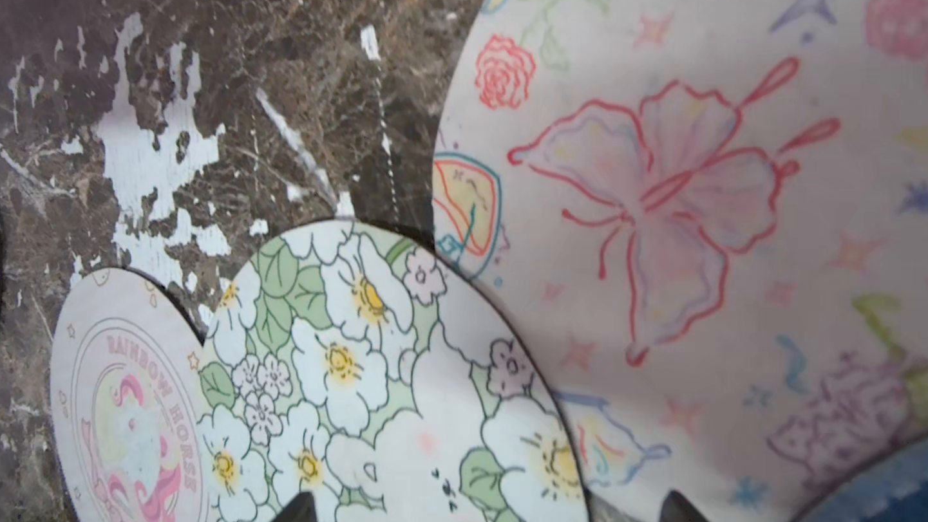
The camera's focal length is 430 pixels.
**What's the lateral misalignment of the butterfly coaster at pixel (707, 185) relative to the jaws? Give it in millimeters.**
Right: 50 mm

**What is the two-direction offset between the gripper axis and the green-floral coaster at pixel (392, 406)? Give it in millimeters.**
Left: 38 mm; down: 35 mm

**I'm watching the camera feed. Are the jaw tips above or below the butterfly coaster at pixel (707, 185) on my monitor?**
Below

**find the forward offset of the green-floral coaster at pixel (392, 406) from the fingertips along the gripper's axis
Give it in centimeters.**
Roughly 4.9 cm

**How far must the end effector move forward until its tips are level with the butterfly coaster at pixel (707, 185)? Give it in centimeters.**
Roughly 3.8 cm

